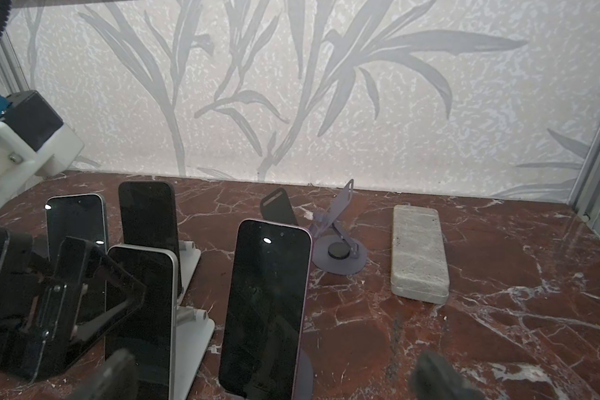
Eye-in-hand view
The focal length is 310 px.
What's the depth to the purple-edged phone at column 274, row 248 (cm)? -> 27.7
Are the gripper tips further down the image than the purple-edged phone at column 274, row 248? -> yes
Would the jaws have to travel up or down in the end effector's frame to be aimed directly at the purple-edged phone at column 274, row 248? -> down
